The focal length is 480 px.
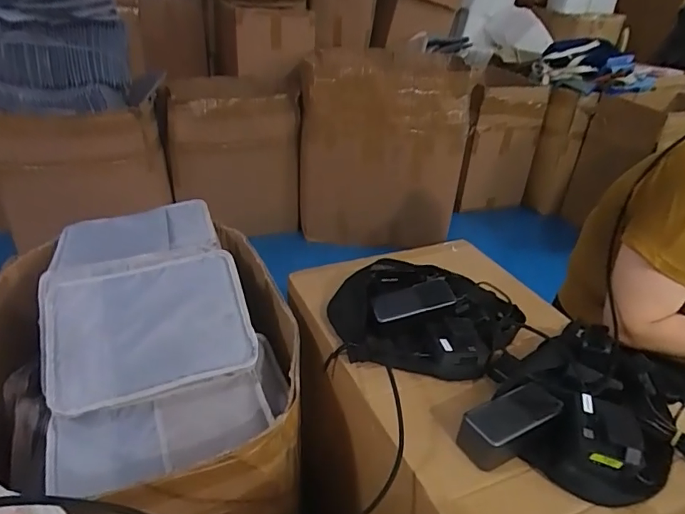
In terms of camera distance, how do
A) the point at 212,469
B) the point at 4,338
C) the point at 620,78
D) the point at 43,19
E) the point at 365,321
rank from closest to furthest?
the point at 212,469 < the point at 365,321 < the point at 4,338 < the point at 43,19 < the point at 620,78

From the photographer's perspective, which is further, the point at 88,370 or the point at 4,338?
the point at 4,338

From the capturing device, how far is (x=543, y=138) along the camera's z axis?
99.57 inches

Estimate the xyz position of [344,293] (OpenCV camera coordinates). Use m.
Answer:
(0.003, 0.058, 0.777)

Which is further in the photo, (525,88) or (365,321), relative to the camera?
(525,88)

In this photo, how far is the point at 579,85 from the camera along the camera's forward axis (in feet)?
7.693

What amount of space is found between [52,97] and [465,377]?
1784mm

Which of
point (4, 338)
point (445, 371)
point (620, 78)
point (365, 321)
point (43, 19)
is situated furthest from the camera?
point (620, 78)

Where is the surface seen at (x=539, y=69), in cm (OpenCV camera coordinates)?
(96.7, -91.8, 238.4)

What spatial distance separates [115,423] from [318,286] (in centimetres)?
38.9

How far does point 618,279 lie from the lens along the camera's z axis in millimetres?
782

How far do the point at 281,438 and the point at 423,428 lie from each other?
18.0 centimetres

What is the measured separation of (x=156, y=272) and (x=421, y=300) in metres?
0.444

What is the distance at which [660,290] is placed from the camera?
0.752 meters

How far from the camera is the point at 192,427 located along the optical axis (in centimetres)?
67.3

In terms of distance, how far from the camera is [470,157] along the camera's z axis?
100.52 inches

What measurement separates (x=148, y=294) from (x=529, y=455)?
24.09 inches

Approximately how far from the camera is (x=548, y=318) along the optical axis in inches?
32.02

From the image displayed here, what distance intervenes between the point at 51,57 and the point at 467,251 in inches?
63.50

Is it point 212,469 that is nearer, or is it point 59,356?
point 212,469

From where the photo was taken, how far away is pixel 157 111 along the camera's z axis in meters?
2.112

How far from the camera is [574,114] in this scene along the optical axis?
2.408m

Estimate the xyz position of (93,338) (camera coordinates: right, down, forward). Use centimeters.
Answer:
(-38.4, 12.6, 73.2)
